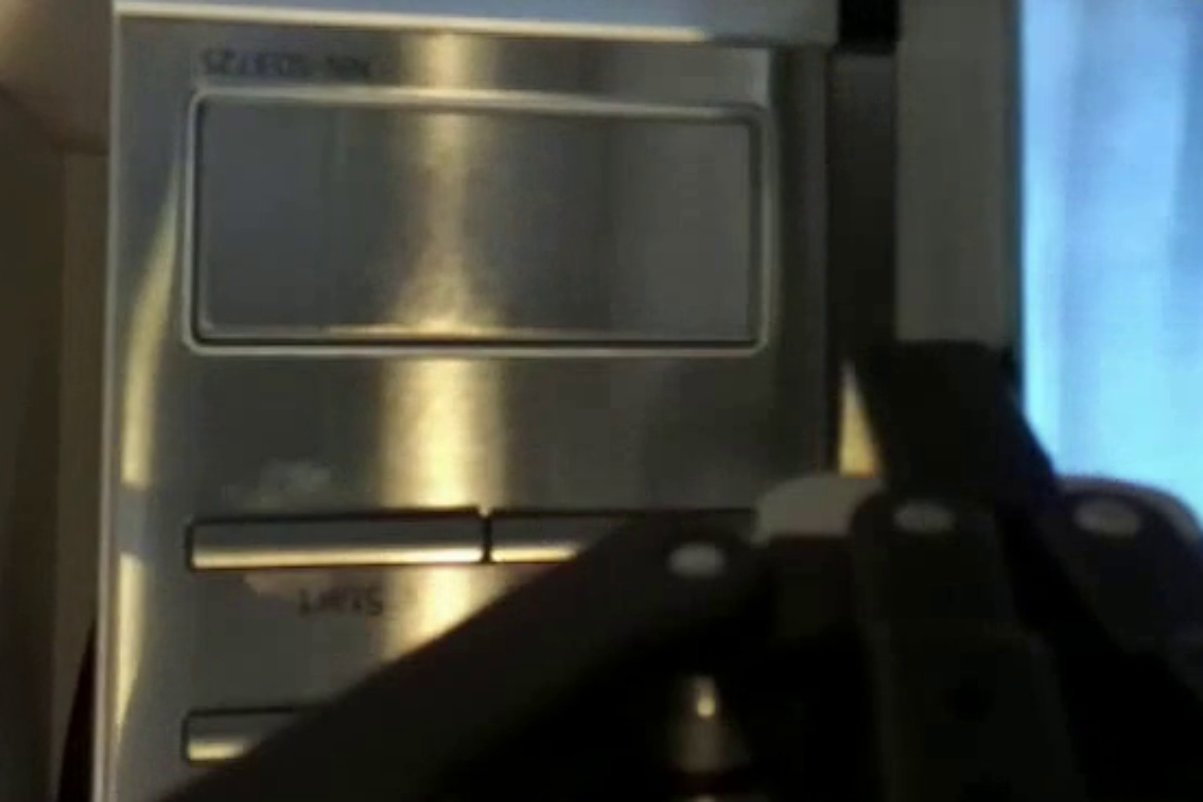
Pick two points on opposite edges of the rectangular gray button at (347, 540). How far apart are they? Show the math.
Physical span ≈ 3.3 cm
Endpoints: (188, 544), (484, 537)
Span in pixels = √((484 - 188)² + (544 - 537)²) = 296 px
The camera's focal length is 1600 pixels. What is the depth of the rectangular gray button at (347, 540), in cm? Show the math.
Depth = focal length × physical span / span in pixels = 1600 × 3.3 / 296 = 17.8 cm
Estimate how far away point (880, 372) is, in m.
0.15
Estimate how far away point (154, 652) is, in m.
0.18
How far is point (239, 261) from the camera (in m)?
0.18
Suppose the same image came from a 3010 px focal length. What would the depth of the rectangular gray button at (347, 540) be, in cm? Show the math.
Depth = focal length × physical span / span in pixels = 3010 × 3.3 / 296 = 33.6 cm
